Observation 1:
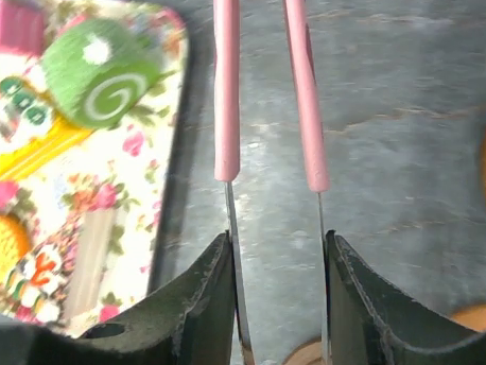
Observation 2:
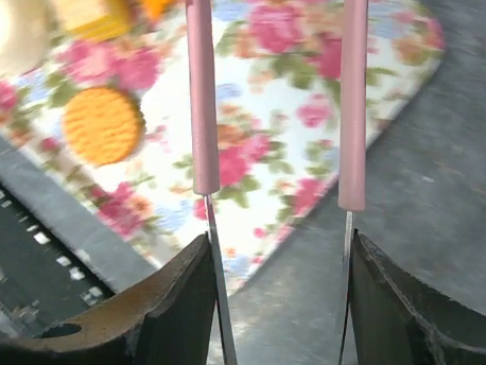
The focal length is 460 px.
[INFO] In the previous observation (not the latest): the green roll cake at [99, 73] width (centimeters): 5.9
